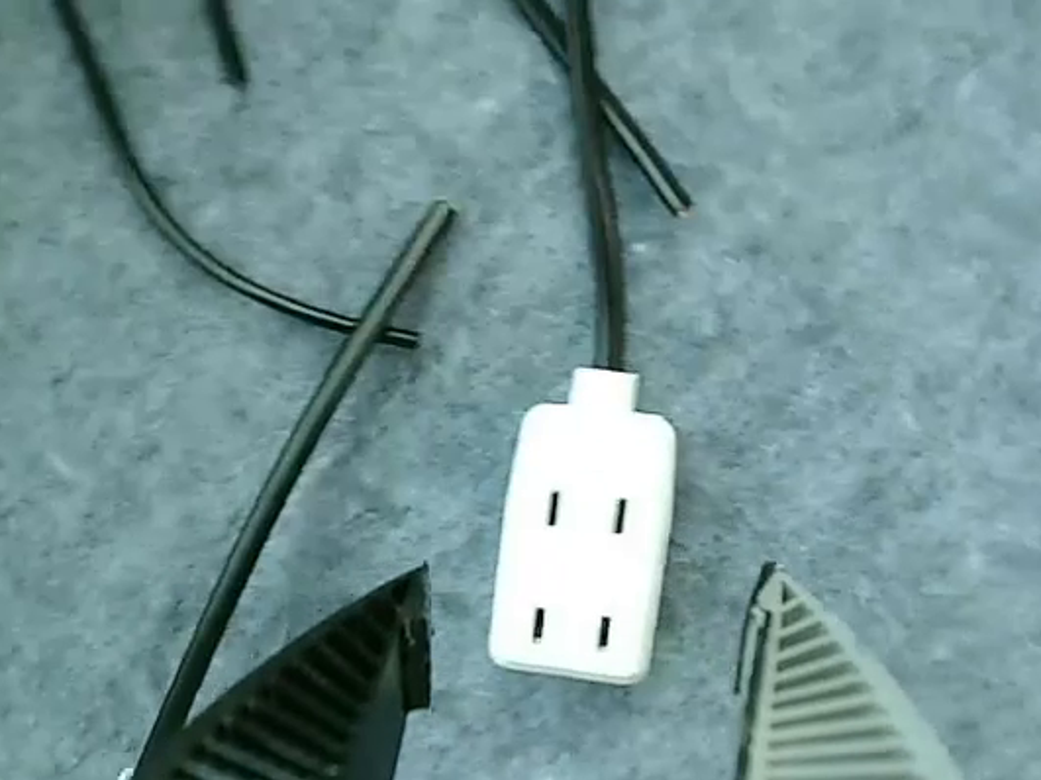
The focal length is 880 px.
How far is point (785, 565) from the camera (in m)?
0.178
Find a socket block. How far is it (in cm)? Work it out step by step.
Pixel: (579, 541)
Edges: (565, 675), (608, 371)
Span in pixels = sqrt((608 - 565)^2 + (675 - 371)^2) = 307 px
True span: about 5.7 cm
Depth = focal length * true span / span in pixels = 880 * 5.7 / 307 = 16.3 cm
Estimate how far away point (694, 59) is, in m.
0.166
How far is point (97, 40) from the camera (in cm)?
17.4
